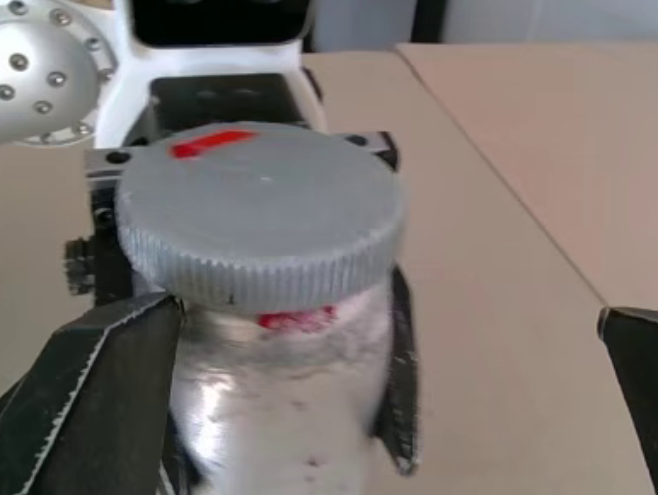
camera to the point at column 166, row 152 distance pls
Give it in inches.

4.9 inches

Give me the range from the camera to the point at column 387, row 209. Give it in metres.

0.109 metres

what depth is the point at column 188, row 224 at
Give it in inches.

4.0 inches

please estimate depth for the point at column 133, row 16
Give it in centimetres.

14.4 centimetres

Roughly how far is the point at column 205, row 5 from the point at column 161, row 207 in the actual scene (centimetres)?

5.8 centimetres

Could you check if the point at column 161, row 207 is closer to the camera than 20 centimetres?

Yes

